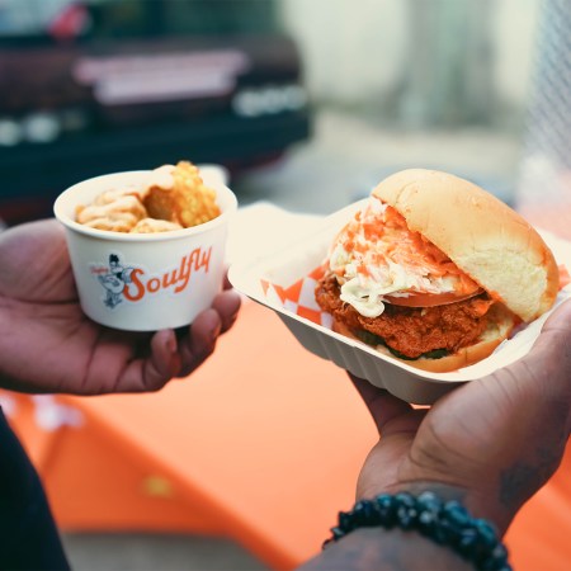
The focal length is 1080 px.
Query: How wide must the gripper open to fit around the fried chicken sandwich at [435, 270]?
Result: Just about 12.5 centimetres.
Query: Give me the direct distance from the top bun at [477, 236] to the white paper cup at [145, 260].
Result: ~17.6 centimetres
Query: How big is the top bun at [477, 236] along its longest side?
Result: I'd say 10.7 centimetres.
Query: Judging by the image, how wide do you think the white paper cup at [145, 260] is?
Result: About 8.7 centimetres.
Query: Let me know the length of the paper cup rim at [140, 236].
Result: It's 9.7 centimetres long.
